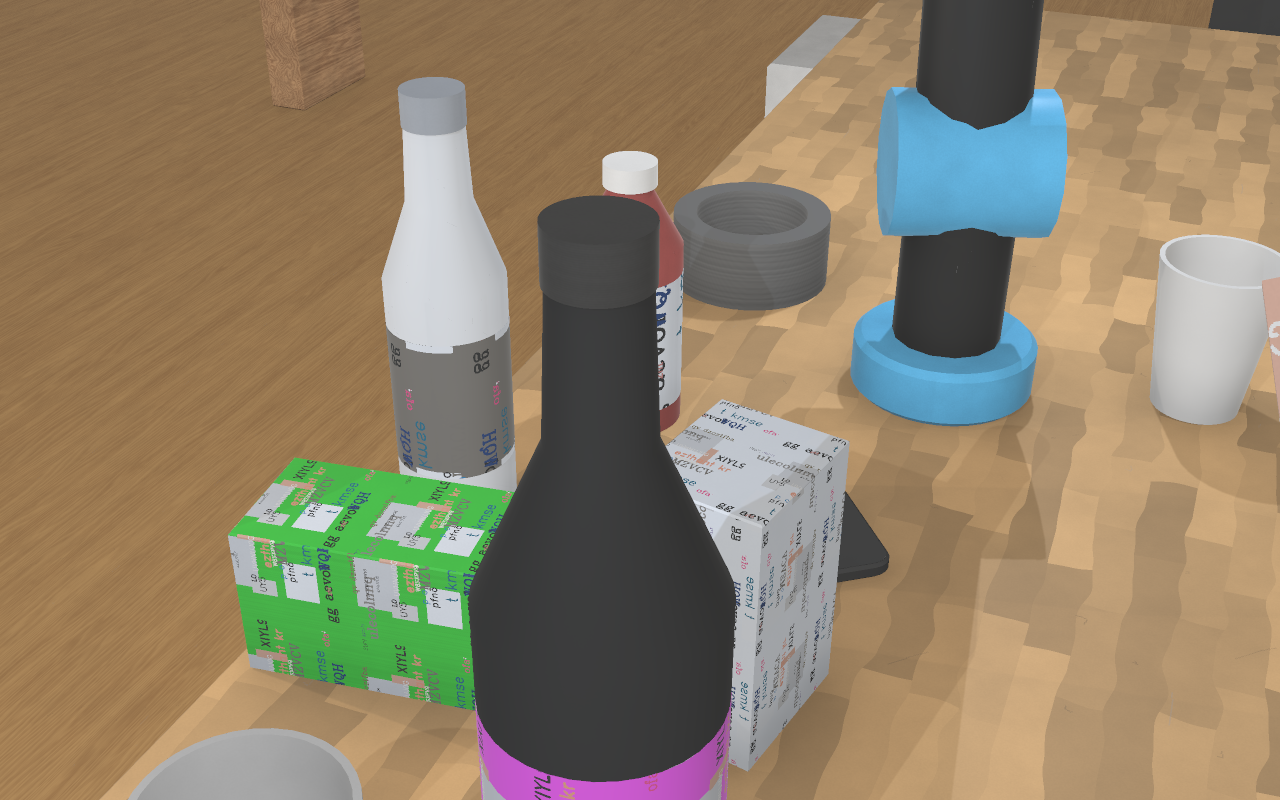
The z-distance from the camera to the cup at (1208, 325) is 32.0 in.
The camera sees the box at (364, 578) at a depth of 24.4 in.
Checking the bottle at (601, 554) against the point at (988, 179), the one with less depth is the bottle at (601, 554).
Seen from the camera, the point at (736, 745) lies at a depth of 23.9 in.
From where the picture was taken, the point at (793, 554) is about 22.9 in away.
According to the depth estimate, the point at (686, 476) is 22.6 in from the camera.
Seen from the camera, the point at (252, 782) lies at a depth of 20.1 in.
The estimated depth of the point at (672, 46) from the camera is 159.3 in.
